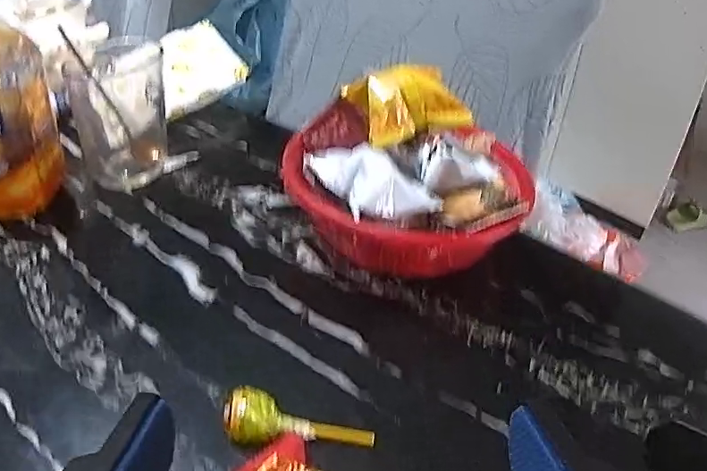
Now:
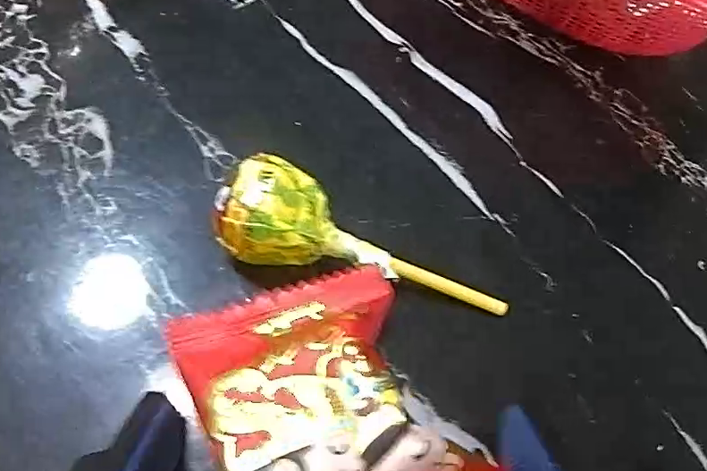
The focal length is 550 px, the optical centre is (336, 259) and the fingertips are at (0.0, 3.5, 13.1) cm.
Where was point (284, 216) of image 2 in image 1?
[256, 414]
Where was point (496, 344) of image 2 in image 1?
[373, 457]
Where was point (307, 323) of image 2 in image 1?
[277, 463]
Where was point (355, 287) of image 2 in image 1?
[295, 444]
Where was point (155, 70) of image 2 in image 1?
[169, 349]
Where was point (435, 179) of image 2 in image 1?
[328, 385]
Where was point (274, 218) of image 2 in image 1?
[252, 416]
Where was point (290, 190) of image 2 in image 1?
[257, 401]
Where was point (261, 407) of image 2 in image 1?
out of view
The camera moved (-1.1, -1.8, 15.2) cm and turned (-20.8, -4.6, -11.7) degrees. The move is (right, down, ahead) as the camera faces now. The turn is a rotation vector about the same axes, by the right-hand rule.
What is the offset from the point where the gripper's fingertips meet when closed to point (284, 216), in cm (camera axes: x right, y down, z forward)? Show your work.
In image 1: (256, 414)
Lens distortion: too large to triangulate
Depth by eye ≈ 12.3 cm
Right of the camera = (x − centre x) × depth ÷ focal length = (284 − 336) × 12.3 ÷ 550 = -1.2 cm
Down from the camera = (y − centre y) × depth ÷ focal length = (216 − 259) × 12.3 ÷ 550 = -1.0 cm
Offset = (right, down, depth) − fingertips = (-1.2, -1.0, 12.3) − (0.0, 3.5, 13.1) = (-1.2, -4.5, -0.8) cm
If I closed now, would that point be between the fingertips? no
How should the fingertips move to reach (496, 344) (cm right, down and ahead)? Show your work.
In image 1: (373, 457)
Lens distortion: small
Without the rotation = (373, 457) rotated by (20.8, 4.6, 11.7) degrees = (395, 259)
Shift in x = 395 − 496 = -101 px
Pixels from centre = 395 − 336 = 59 px
Depth = (focal length × move right − pixels from centre × move ahead) ÷ shift = (550 × (-1.1) − 59 × 15.2) ÷ (-101) = (-605 − 896.8) ÷ (-101) = -1501.8 ÷ (-101) = 14.9 cm
Right of the camera ≈ 4.5 cm
Down from the camera ≈ 2.4 cm
Offset = (right, down, depth) − fingertips = (4.5, 2.4, 14.9) − (0.0, 3.5, 13.1) = (4.5, -1.1, 1.8) cm
If I closed now, would that point be between the fingertips? no
